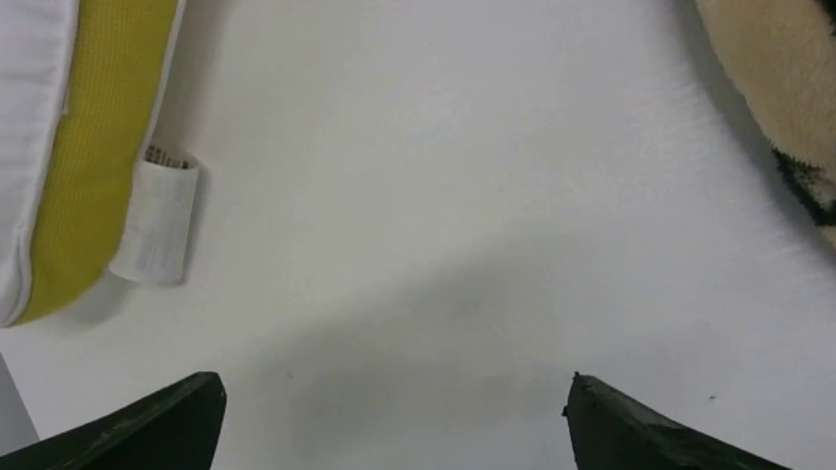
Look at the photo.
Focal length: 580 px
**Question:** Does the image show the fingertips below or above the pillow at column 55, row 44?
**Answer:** The fingertips appear below the pillow at column 55, row 44 in the image.

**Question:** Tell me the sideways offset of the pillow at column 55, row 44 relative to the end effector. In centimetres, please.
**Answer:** About 10 centimetres left.

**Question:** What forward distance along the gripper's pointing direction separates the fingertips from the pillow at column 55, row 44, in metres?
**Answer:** 0.10 metres.

